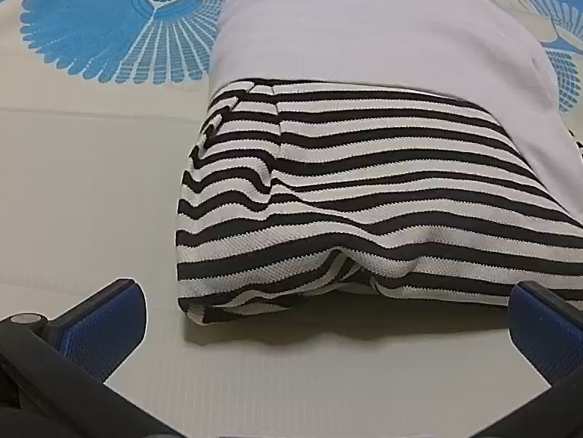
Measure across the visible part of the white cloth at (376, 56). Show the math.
Real span ≈ 26.5 cm
Edges: (227, 0), (566, 127)
Span in the image = √((566 − 227)² + (127 − 0)²) = 362 px
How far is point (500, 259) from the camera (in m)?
0.284
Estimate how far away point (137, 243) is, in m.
0.303
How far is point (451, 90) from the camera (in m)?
0.347
